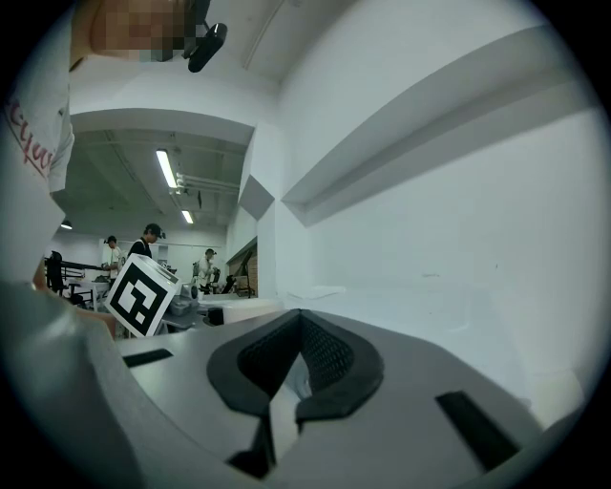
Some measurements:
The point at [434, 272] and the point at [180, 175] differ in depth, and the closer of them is the point at [434, 272].
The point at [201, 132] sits 844 mm from the camera.
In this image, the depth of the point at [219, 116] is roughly 764 mm.
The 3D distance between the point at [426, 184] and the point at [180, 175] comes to 3382 mm.
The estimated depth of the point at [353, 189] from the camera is 569 mm.
